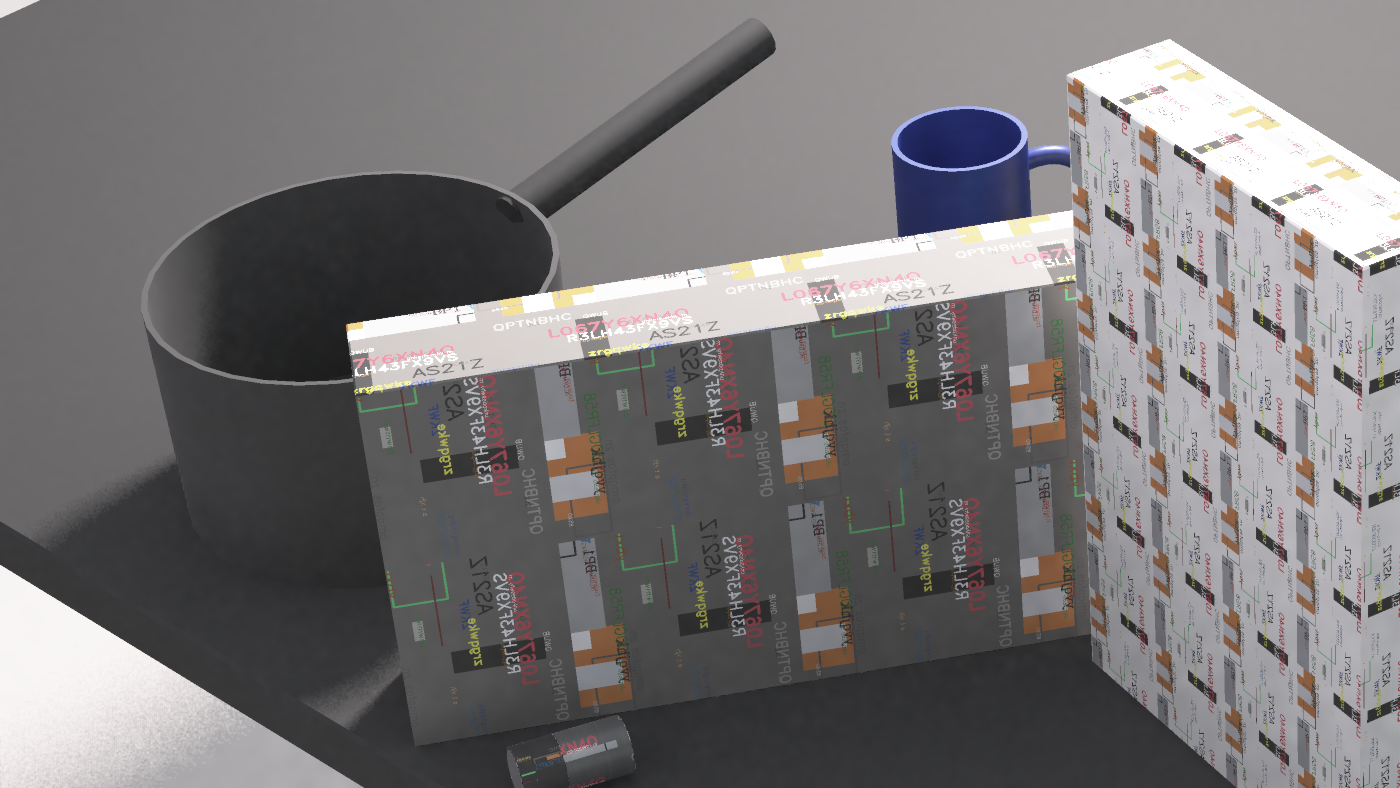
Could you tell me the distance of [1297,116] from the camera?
1.997 meters

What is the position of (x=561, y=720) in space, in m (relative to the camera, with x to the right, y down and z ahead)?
(-0.061, 0.144, 1.589)

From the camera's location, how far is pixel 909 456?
154.4 centimetres

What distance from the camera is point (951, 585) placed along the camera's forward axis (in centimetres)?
158.3

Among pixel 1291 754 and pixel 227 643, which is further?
pixel 227 643

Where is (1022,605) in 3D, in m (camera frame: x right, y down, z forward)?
(0.143, 0.093, 1.594)

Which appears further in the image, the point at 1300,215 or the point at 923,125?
the point at 923,125

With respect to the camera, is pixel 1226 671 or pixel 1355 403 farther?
pixel 1226 671

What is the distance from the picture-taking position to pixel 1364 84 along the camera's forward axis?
2.021m

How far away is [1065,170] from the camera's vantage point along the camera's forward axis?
1.970m

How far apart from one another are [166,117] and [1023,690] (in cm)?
77.0

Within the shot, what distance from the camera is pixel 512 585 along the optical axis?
154.8 cm

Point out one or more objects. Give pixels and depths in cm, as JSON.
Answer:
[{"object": "pot", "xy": [331, 273], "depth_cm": 182.1}]

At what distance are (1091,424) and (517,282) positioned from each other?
380 mm

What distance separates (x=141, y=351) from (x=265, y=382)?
0.917ft

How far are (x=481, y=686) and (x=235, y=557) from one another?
0.195 meters

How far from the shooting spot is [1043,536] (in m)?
1.576

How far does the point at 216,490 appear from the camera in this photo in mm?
1696
